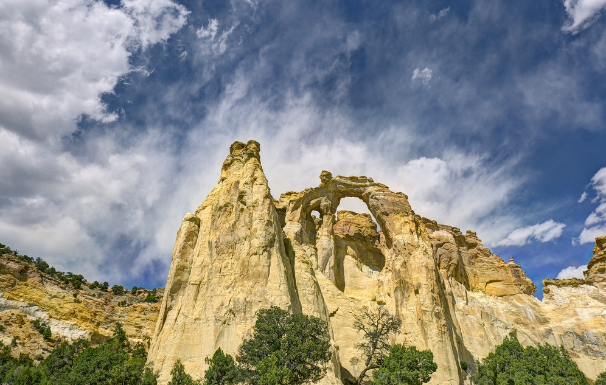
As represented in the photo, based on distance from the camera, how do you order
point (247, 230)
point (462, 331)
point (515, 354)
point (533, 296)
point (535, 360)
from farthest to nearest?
1. point (533, 296)
2. point (462, 331)
3. point (247, 230)
4. point (515, 354)
5. point (535, 360)

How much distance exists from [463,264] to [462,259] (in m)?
1.55

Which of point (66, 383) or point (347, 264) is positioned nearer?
point (66, 383)

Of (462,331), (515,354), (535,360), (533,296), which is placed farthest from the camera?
(533,296)

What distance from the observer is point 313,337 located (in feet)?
73.1

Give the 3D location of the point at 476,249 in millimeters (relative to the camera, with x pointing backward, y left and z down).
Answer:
(-54793, -27502, 9187)

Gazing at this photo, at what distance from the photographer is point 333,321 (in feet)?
116

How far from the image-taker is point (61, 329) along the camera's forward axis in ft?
116

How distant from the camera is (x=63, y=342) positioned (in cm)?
3201

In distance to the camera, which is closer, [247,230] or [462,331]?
[247,230]

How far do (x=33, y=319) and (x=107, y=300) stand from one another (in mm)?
7234

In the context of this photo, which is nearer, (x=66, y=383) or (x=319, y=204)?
(x=66, y=383)

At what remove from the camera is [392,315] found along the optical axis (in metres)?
35.3

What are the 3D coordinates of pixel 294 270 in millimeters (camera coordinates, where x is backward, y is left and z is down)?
(-34924, 753, 7751)

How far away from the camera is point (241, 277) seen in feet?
98.4

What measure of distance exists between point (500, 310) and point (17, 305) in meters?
53.5

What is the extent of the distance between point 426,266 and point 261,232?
18901 mm

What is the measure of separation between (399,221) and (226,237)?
22335mm

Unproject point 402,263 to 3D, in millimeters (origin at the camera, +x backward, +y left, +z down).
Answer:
(-40180, -11420, 8183)

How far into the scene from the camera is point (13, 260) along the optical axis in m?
36.6

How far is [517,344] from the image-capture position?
26189 mm

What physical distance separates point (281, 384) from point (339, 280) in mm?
26744

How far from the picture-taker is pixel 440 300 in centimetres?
3697
